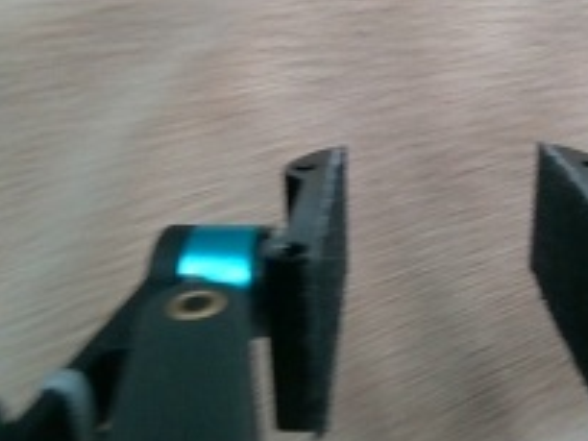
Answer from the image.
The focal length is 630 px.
Tell me the distance from the viewpoint to the spot at (252, 87). [mm] Answer: 206 mm
Which is the closer of the two, the spot at (255, 306) or the spot at (240, 110)? Answer: The spot at (255, 306)
Work out how far the spot at (309, 119) is from the camera's viewpoint. [mm] Answer: 201 mm
Depth reading at the spot at (200, 283) (mm)? Answer: 78 mm
Find the real distance, not the image one, between the spot at (240, 110) and the spot at (309, 119). [mm] Answer: 22 mm
How far is the spot at (183, 200) from where the picture was taken (mm)? Answer: 190 mm
what is distance of the spot at (580, 185) to the camera
[mm] Answer: 90 mm
